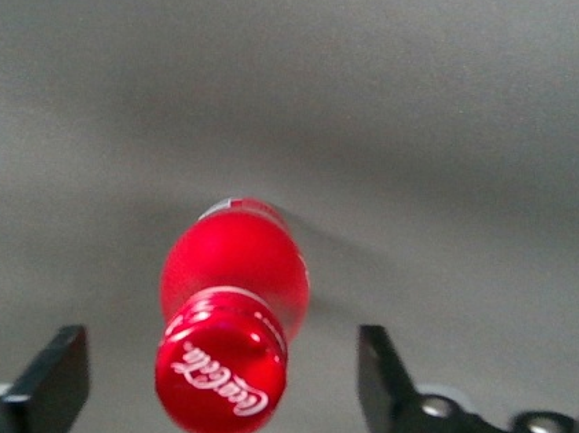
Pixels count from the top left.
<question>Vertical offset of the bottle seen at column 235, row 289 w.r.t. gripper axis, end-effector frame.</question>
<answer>up 27 millimeters</answer>
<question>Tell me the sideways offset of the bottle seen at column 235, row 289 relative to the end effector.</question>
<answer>right 7 millimeters</answer>
